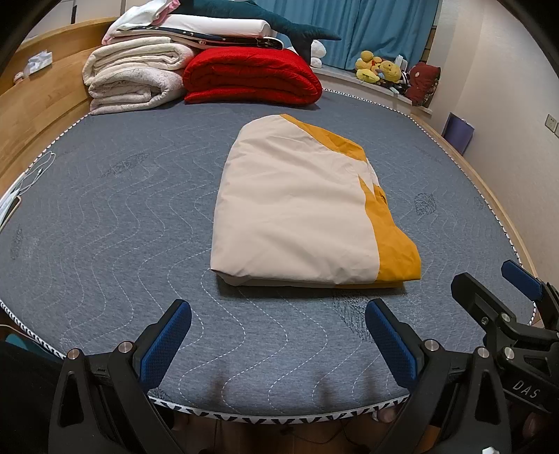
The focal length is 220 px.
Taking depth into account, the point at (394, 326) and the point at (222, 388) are 207 mm apart.
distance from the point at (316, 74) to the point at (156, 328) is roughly 1461 mm
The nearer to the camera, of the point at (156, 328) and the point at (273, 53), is the point at (156, 328).
